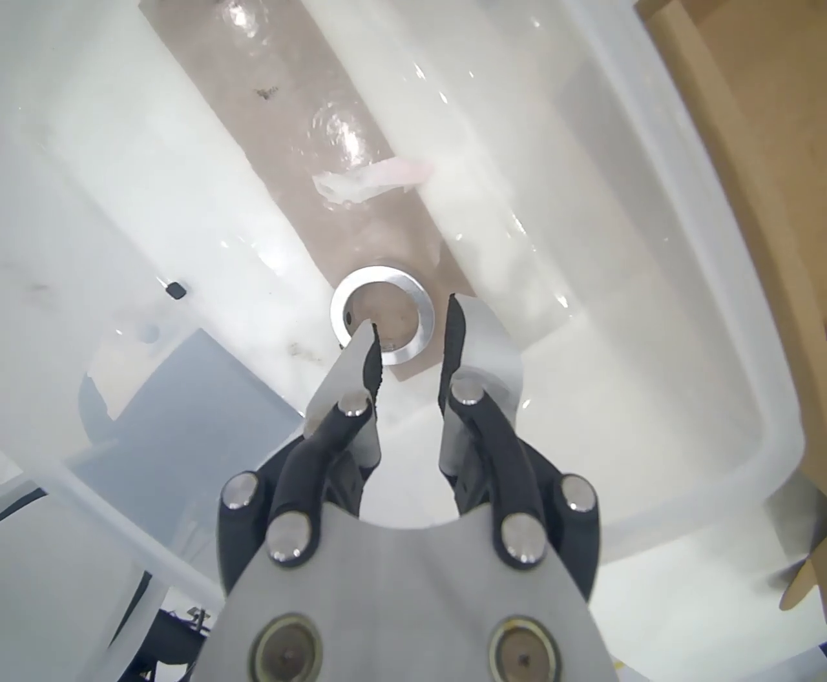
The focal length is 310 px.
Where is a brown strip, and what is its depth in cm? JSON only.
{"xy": [260, 60], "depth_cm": 12.1}
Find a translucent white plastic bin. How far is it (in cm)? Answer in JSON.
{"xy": [572, 192], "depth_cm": 13.1}
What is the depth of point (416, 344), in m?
0.159
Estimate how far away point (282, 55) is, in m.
0.120
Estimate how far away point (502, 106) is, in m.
0.121
